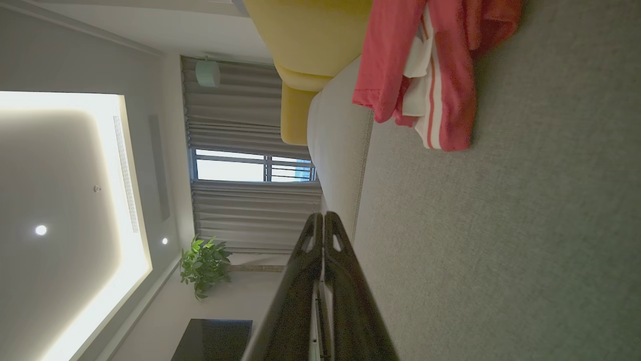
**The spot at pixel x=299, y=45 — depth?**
2.6 feet

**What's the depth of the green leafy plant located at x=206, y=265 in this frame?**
10.7 feet

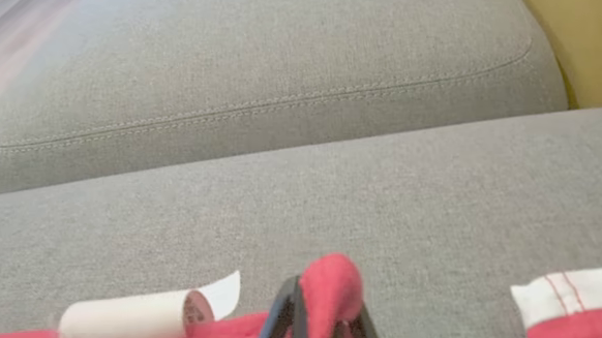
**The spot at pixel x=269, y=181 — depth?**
0.9 feet

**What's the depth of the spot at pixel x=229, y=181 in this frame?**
0.9 feet

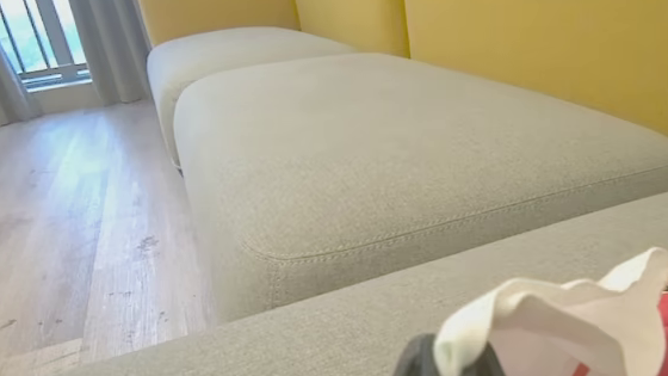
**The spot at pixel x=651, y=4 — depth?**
2.4 feet

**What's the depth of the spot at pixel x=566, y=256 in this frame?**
1.1 feet

